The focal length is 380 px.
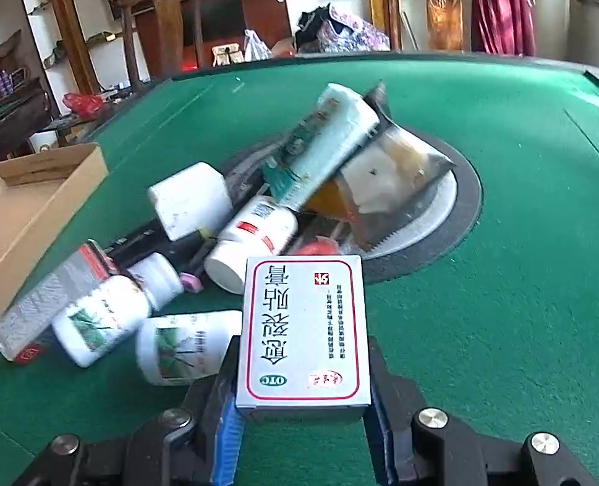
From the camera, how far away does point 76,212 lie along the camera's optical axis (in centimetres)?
33.5

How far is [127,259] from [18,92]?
3.43 metres

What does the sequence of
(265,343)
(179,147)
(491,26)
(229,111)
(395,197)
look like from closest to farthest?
(265,343) < (395,197) < (179,147) < (229,111) < (491,26)

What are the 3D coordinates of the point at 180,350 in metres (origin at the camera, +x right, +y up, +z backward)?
(-0.053, -0.048, -0.159)

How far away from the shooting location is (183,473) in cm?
6.2

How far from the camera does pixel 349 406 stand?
0.08m

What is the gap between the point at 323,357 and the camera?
0.292ft

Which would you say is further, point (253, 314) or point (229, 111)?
point (229, 111)

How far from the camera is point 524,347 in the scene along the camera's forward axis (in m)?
0.16

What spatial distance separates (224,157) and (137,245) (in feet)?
0.49

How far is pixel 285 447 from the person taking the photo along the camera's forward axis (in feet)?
0.48

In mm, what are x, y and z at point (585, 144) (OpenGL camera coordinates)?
(297, 103, -304)

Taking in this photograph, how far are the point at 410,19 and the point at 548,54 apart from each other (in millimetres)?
802

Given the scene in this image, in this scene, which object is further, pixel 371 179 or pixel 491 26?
pixel 491 26

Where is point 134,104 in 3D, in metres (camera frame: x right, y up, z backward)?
(-0.299, 0.251, -0.613)

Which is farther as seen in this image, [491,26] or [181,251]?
[491,26]

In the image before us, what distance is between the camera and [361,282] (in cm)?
10.3

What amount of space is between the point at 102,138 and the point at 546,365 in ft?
1.95

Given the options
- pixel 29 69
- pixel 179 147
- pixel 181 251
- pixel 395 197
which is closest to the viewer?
pixel 395 197

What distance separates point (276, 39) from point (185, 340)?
2359mm

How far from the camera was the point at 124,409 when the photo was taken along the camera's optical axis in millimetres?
169

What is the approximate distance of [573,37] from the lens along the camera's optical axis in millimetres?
1388

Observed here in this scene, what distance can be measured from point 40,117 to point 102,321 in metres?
1.90
